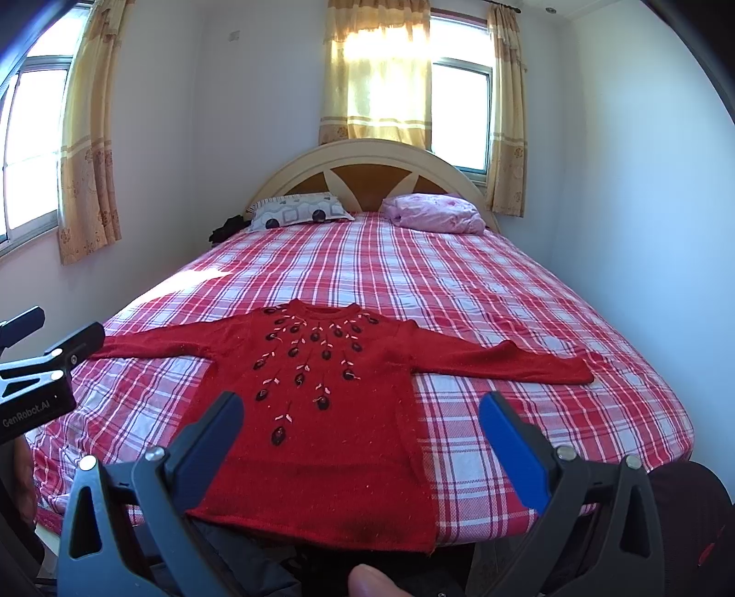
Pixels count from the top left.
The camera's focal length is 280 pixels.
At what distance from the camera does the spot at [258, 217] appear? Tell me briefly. Seen from the camera, the spot at [258, 217] lies at a depth of 1.458 metres.
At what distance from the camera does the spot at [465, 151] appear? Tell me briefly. Seen from the camera, the spot at [465, 151] lies at a depth of 1.715 metres.
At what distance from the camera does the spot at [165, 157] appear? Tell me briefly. Seen from the camera, the spot at [165, 157] lies at a depth of 1.427 metres.
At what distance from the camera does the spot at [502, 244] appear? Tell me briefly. Seen from the camera, the spot at [502, 244] lies at a depth of 1.360 metres.
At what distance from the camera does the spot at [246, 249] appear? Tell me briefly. Seen from the camera, the spot at [246, 249] lies at a depth of 1.114 metres.
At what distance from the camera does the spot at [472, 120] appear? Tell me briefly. Seen from the camera, the spot at [472, 120] lies at a depth of 1.579 metres.
